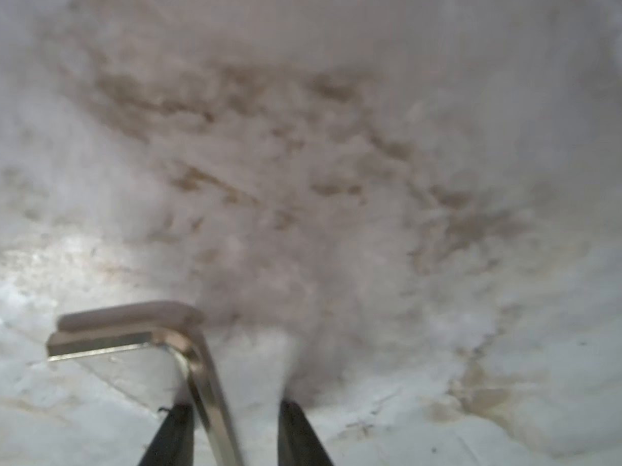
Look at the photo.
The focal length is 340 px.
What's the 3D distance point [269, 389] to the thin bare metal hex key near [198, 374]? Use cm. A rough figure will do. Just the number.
2
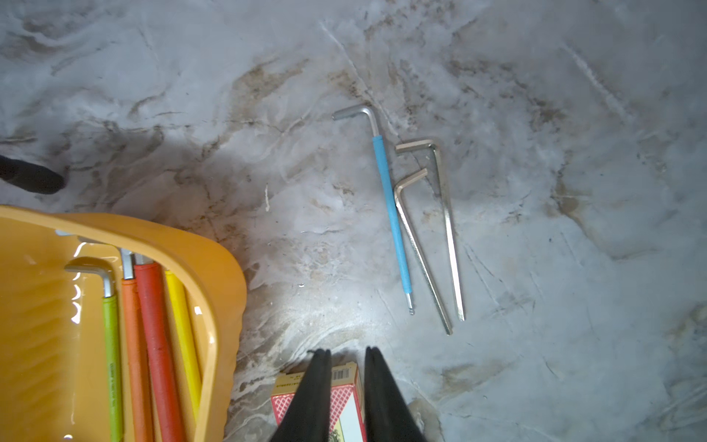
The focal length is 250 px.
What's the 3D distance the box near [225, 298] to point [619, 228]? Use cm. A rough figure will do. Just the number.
27
